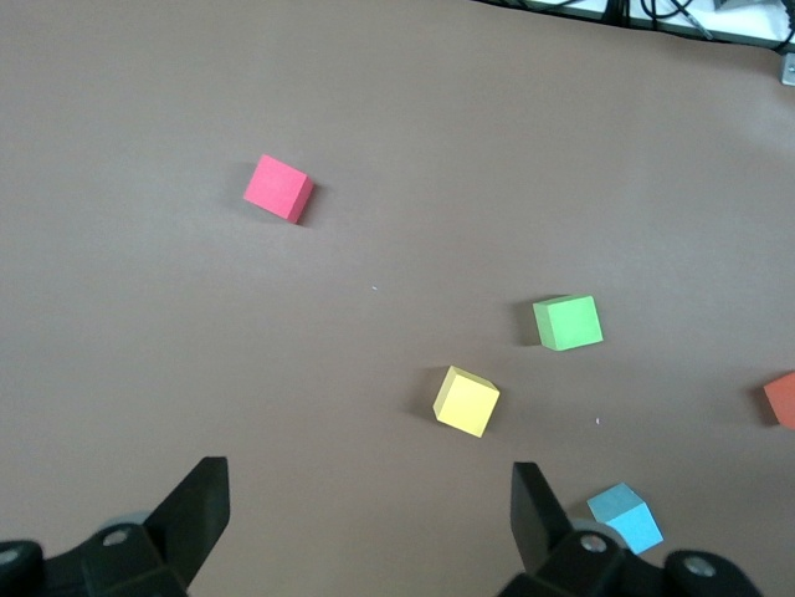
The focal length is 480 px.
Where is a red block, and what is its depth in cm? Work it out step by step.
Pixel: (280, 189)
Opposite edges: (252, 175), (305, 202)
Size in pixels = √((305 − 252)² + (202 − 175)²) = 59 px
Real size ≈ 7.1 cm
Depth = focal length × real size ÷ size in pixels = 480 × 7.1 ÷ 59 = 57.8 cm
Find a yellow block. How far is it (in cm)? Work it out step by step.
Pixel: (467, 397)
Opposite edges: (454, 427), (476, 376)
Size in pixels = √((476 − 454)² + (427 − 376)²) = 56 px
Real size ≈ 7.0 cm
Depth = focal length × real size ÷ size in pixels = 480 × 7.0 ÷ 56 = 60.0 cm
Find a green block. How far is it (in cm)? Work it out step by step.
Pixel: (567, 320)
Opposite edges: (538, 329), (596, 315)
Size in pixels = √((596 − 538)² + (329 − 315)²) = 60 px
Real size ≈ 7.5 cm
Depth = focal length × real size ÷ size in pixels = 480 × 7.5 ÷ 60 = 60.0 cm
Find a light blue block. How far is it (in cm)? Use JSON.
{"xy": [619, 506], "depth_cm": 63.4}
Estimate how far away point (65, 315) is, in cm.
64.3
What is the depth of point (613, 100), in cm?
65.0
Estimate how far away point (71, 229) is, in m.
0.64
